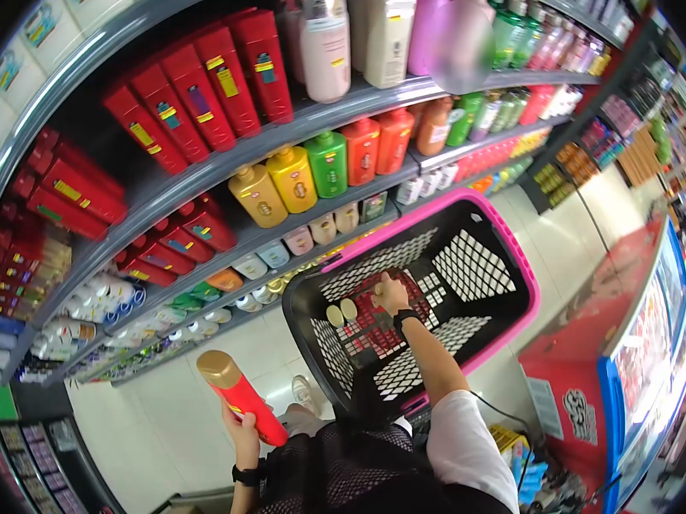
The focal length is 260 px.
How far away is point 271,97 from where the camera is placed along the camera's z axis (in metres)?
0.33

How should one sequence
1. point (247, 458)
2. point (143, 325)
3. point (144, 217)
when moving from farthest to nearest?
point (143, 325) > point (144, 217) > point (247, 458)

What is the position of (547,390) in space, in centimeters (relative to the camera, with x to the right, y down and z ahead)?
(109.7, 70.8, 95.0)

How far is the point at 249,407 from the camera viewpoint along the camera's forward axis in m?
0.31

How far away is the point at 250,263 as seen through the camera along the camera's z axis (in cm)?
84.9

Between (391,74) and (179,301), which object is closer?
(391,74)

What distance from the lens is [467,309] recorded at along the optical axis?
0.83 m

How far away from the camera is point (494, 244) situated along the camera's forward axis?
62.2 cm

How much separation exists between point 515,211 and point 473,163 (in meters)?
0.86

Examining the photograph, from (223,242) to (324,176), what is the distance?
30.8cm

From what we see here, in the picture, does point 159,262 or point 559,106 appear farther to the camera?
point 559,106

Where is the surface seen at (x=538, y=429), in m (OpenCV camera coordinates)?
(1.236, 1.079, 1.032)

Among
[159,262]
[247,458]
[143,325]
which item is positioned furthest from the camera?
[143,325]

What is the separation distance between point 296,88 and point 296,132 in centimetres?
8.9

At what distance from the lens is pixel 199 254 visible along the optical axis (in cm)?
62.5

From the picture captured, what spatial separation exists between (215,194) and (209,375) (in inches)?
17.55

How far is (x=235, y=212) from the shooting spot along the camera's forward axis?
0.63 metres

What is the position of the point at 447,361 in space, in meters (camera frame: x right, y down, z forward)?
(0.173, 0.172, 0.388)

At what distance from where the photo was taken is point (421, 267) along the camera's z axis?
38.73 inches

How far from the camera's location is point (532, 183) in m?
1.46

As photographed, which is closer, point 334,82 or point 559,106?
point 334,82

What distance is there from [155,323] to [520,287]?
1.27 m

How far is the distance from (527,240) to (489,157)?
85.0 cm
